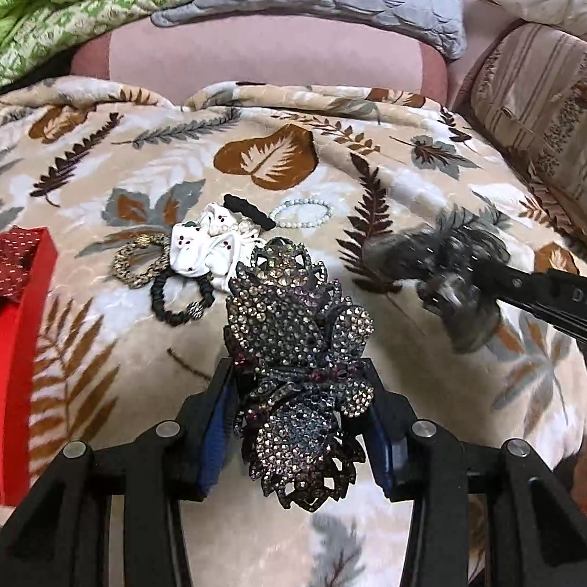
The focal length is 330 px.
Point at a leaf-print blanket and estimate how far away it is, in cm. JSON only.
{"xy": [245, 152], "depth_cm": 38.6}
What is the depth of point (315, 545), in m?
0.151
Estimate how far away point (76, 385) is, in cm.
18.5
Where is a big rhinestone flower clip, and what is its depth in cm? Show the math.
Location: (299, 352)
Endpoints: (240, 375), (365, 374)
Size in pixels = sqrt((365 - 240)^2 + (375 - 374)^2) = 125 px
True size ≈ 4.0 cm
Depth = focal length * true size / size in pixels = 330 * 4.0 / 125 = 10.6 cm
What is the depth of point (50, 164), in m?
0.331
